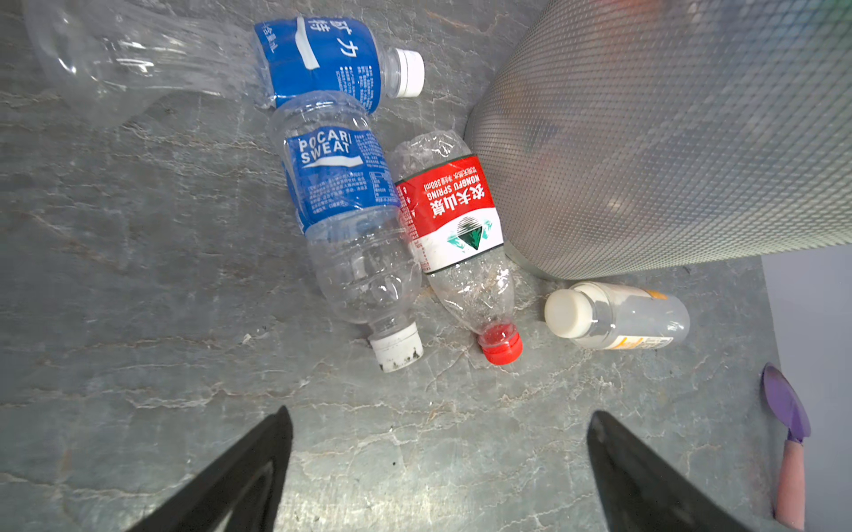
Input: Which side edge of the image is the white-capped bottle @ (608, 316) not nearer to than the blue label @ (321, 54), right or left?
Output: left
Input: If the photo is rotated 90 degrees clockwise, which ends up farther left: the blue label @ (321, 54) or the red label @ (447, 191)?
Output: the red label
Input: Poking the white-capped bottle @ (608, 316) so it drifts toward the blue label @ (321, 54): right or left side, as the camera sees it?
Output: right
